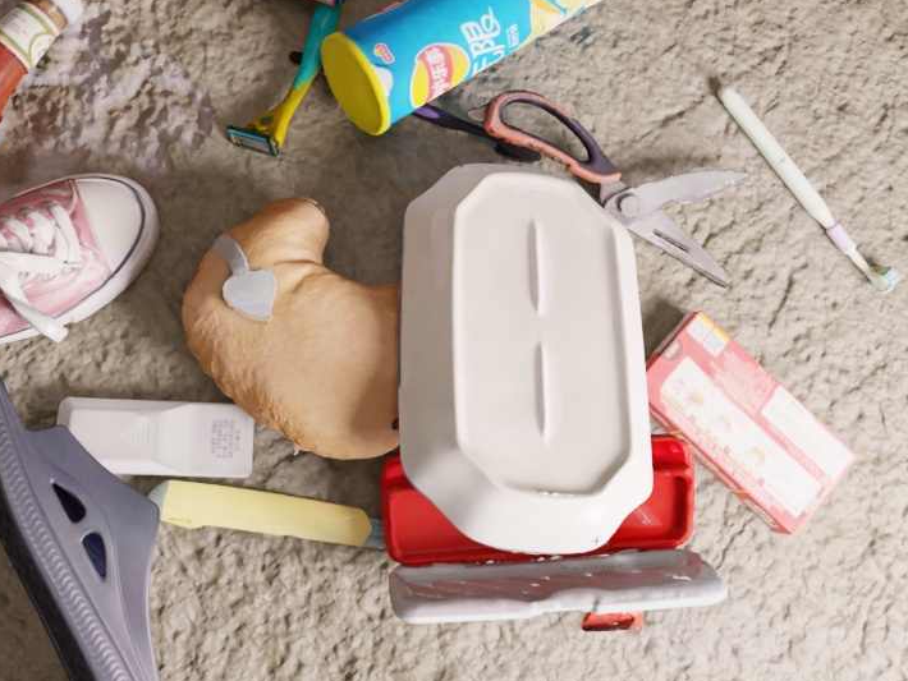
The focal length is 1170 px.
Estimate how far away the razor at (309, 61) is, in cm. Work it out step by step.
Edges: (321, 4), (249, 150)
True span across the view ≈ 11.0 cm
Apparent span = √((321 − 249)² + (150 − 4)²) = 163 px
Depth = focal length × true span / apparent span = 1170 × 11.0 / 163 = 79.0 cm
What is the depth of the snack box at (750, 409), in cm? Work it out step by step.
Edges: (659, 345), (824, 499)
True span across the view ≈ 15.6 cm
Apparent span = √((824 − 659)² + (499 − 345)²) = 226 px
Depth = focal length × true span / apparent span = 1170 × 15.6 / 226 = 80.8 cm
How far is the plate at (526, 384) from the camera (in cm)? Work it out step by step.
Edges: (526, 167), (524, 553)
True span across the view ≈ 23.9 cm
Apparent span = √((526 − 524)² + (553 − 167)²) = 386 px
Depth = focal length × true span / apparent span = 1170 × 23.9 / 386 = 72.4 cm
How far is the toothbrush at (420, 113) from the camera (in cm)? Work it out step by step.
Edges: (293, 51), (539, 160)
True span across the view ≈ 18.7 cm
Apparent span = √((539 − 293)² + (160 − 51)²) = 269 px
Depth = focal length × true span / apparent span = 1170 × 18.7 / 269 = 81.3 cm
